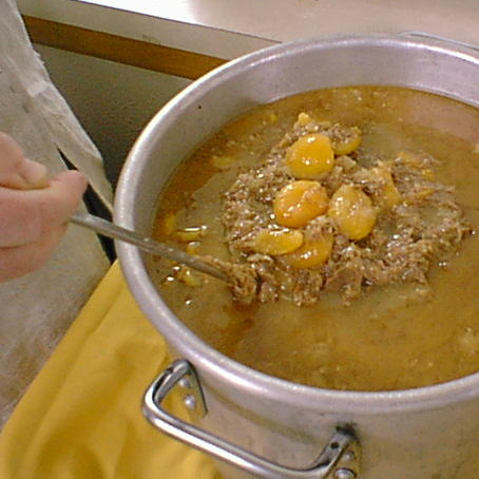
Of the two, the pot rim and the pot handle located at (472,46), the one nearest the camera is the pot rim.
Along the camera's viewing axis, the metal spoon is 0.736 meters out.
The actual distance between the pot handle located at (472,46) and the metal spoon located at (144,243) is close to 0.338 meters.
